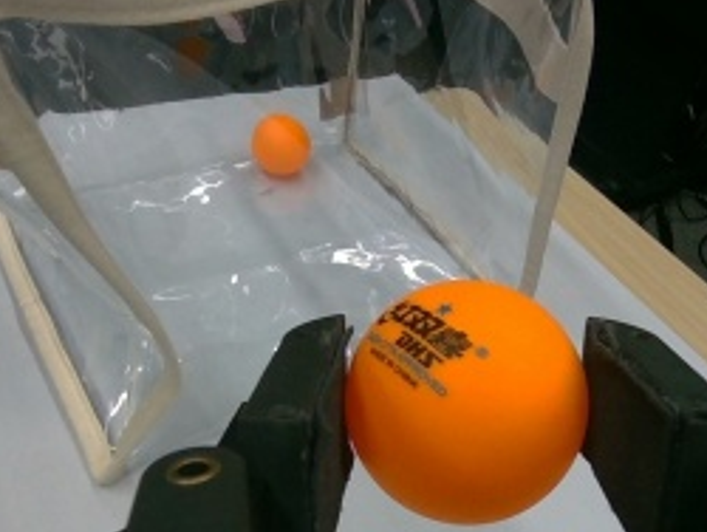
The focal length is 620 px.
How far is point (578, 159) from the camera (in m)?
1.587
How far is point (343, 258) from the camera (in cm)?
38.5
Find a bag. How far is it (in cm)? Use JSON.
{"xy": [83, 100], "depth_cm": 40.9}
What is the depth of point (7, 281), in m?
0.324
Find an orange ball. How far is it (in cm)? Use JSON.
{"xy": [281, 145], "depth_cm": 40.6}
